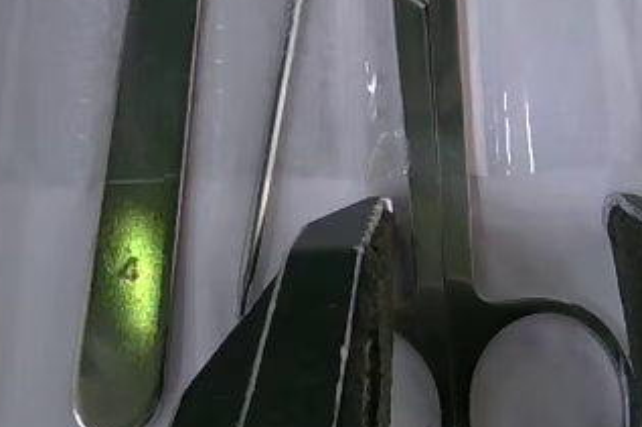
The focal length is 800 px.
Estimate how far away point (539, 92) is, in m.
0.119
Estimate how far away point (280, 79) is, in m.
0.119
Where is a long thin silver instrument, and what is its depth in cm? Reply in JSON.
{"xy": [132, 276], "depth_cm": 10.8}
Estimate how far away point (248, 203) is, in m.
0.115
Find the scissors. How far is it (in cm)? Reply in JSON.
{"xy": [448, 320], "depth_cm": 10.7}
